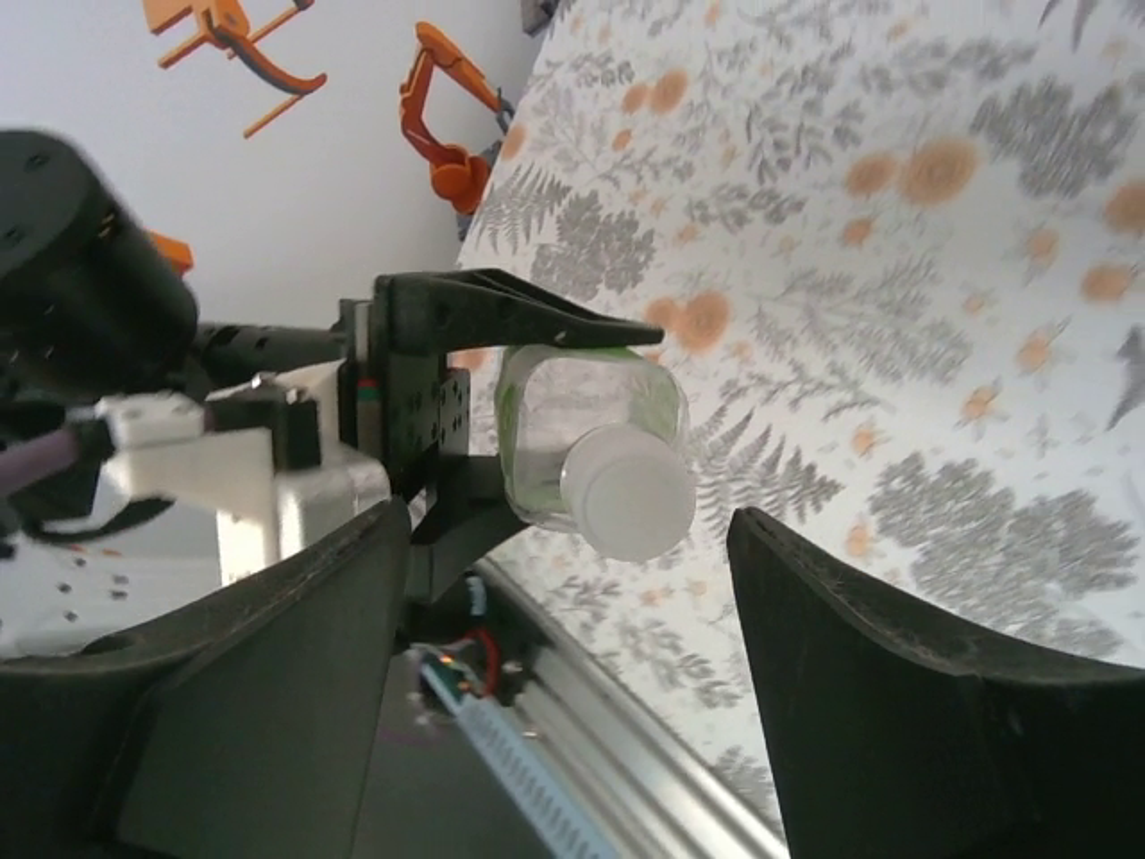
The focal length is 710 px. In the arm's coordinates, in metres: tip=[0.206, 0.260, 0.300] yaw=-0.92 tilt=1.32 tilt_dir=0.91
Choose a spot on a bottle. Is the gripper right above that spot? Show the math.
Bottle: pixel (575, 491)
Going straight down, the gripper lands at: (685, 543)
Offset right in the image ≈ -0.017 m
Offset up in the image ≈ 0.012 m
Image right, in the arm's axes = (cos(yaw), sin(yaw)) = (cos(-0.92), sin(-0.92)) = (0.606, -0.796)
Image up, in the arm's axes = (-sin(yaw), cos(yaw)) = (0.796, 0.606)
Move = offset right * image right + offset up * image up = -0.017 * (0.606, -0.796) + 0.012 * (0.796, 0.606) = (-0.001, 0.021) m
Target = tip + move = (0.206, 0.260) + (-0.001, 0.021) = (0.205, 0.281) m
Length of the move = sqrt((-0.001)^2 + 0.021^2) = 0.021 m
Lined up (within 0.02 m)? 0.021 >= 0.02, so no
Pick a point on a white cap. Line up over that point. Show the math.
White cap: pixel (627, 484)
Going straight down, the gripper lands at: (685, 543)
Offset right in the image ≈ -0.005 m
Offset up in the image ≈ 0.013 m
Image right, in the arm's axes = (cos(yaw), sin(yaw)) = (cos(-0.92), sin(-0.92)) = (0.606, -0.796)
Image up, in the arm's axes = (-sin(yaw), cos(yaw)) = (0.796, 0.606)
Move = offset right * image right + offset up * image up = -0.005 * (0.606, -0.796) + 0.013 * (0.796, 0.606) = (0.007, 0.012) m
Target = tip + move = (0.206, 0.260) + (0.007, 0.012) = (0.213, 0.272) m
Length of the move = sqrt(0.007^2 + 0.012^2) = 0.014 m
Lined up before the move (within 0.02 m)? 0.014 < 0.02, so yes
